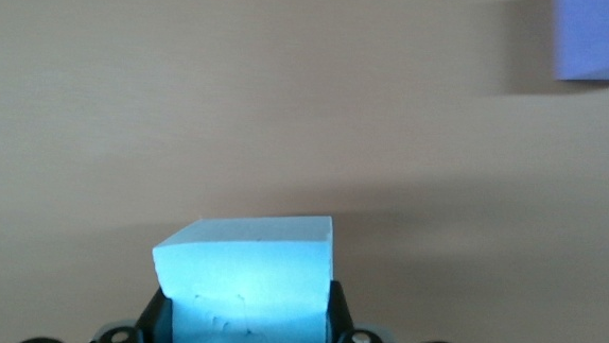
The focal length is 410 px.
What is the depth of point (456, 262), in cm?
27.5
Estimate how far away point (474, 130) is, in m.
0.273
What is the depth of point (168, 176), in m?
0.276
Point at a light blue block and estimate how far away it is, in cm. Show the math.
Location: (247, 281)
Endpoints: (173, 310), (326, 310)
Span in pixels = 326 - 173 = 153 px
Physical span ≈ 5.0 cm
Depth = focal length · physical span / span in pixels = 410 · 5.0 / 153 = 13.4 cm
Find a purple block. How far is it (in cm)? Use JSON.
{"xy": [587, 3], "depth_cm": 23.9}
